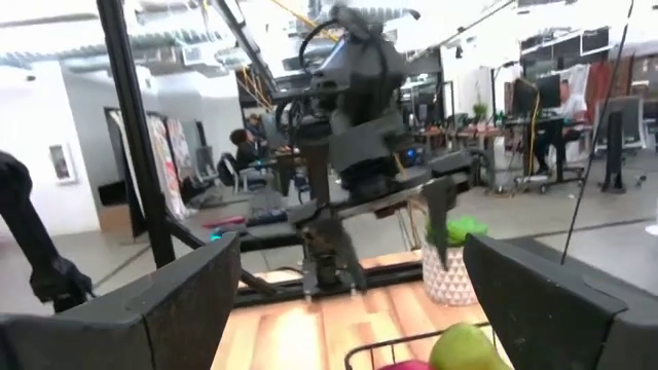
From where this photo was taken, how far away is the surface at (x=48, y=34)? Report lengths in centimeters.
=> 399.7 cm
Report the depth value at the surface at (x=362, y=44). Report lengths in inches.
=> 13.0 in
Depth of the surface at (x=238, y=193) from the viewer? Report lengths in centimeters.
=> 510.6 cm
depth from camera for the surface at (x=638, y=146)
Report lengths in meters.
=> 3.671 m
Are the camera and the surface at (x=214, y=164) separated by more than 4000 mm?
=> yes
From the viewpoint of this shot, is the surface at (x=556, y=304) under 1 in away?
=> no
